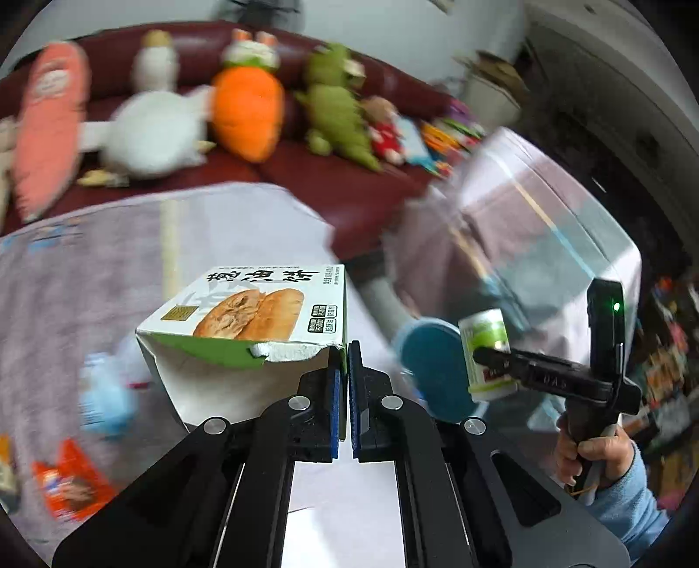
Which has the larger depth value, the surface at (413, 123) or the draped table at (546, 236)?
surface at (413, 123)
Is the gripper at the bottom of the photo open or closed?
The gripper is closed, with its jaws nearly together on the edge of a carton.
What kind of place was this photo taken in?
It looks like a cluttered living room with a cloth-covered table and a sofa.
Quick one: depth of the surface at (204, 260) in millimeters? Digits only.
357
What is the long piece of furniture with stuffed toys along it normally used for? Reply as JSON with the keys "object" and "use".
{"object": "sofa", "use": "sitting on"}
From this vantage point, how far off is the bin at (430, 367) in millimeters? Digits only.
614
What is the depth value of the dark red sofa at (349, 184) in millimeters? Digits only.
803
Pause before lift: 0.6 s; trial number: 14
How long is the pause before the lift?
0.6 s
